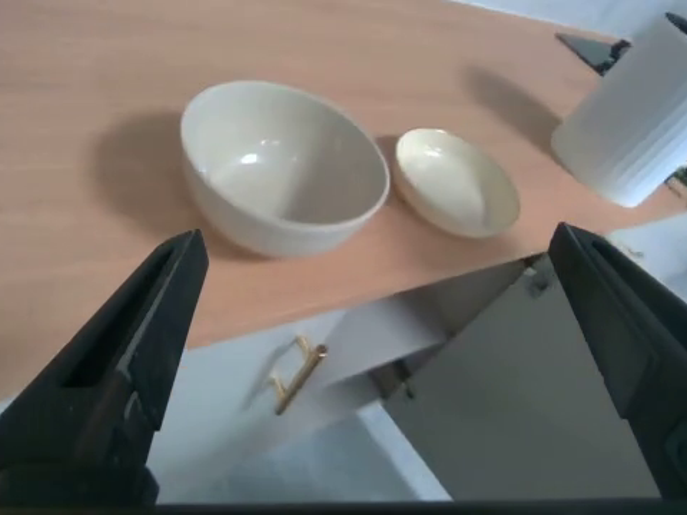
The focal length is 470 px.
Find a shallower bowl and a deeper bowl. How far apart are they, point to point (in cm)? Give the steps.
Shallower bowl: pixel (458, 180), depth ≈ 46.8 cm
Deeper bowl: pixel (284, 163), depth ≈ 36.2 cm
Gap across the image ≈ 16.1 cm
Depth gap = 46.8 − 36.2 = 10.6 cm
Straight-line distance = √(gap across the image² + depth gap²) = √(16.1² + 10.6²) = 19.3 cm
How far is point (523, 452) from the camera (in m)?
0.822
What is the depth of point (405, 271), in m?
0.369
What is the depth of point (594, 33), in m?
1.069
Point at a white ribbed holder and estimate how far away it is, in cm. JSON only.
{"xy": [657, 106], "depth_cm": 50.3}
